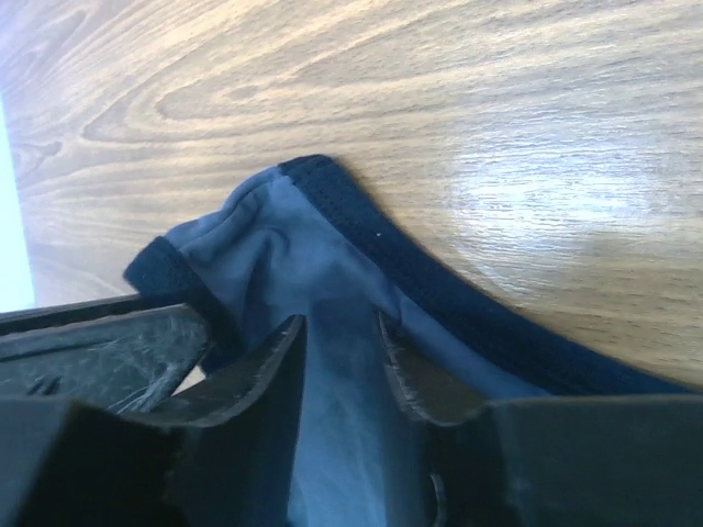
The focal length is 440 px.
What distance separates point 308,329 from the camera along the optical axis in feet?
0.518

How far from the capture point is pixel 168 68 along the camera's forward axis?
21.7 centimetres

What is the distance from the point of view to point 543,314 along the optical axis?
11.2 cm

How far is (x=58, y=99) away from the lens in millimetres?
333

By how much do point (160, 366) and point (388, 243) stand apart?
7.2cm

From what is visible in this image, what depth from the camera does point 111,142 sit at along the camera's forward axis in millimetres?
278

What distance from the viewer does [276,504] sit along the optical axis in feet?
0.318

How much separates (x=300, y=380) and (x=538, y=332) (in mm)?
72

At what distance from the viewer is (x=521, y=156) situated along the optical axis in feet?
0.359

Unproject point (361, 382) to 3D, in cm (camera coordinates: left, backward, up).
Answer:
(-0.3, -14.9, -4.0)

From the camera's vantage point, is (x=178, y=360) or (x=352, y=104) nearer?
(x=178, y=360)

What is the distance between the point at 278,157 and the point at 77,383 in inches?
4.16

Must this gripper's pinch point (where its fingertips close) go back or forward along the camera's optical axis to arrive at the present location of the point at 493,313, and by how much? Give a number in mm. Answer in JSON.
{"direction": "back", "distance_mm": 31}

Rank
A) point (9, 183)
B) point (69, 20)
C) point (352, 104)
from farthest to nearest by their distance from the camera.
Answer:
point (9, 183)
point (69, 20)
point (352, 104)

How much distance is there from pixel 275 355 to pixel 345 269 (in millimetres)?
48

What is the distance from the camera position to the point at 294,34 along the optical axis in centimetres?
15.5

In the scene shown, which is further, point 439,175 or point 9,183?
point 9,183

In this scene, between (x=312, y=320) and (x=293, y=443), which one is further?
(x=312, y=320)

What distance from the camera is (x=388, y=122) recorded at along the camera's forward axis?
0.441 ft

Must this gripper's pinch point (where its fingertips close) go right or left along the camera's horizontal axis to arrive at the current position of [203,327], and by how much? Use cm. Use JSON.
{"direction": "left", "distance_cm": 3.3}

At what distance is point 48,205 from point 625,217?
460mm

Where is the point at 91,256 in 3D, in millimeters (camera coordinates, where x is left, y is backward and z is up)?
(208, -342, 8)

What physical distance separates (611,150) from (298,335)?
9.3cm

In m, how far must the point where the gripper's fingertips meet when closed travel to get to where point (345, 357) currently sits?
0.013

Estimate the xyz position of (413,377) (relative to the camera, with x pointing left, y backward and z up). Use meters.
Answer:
(-0.012, -0.089, -0.023)

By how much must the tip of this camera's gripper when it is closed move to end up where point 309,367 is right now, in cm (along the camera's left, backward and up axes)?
(1.1, -1.2, -1.8)

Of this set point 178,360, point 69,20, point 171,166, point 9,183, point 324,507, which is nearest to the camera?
point 178,360
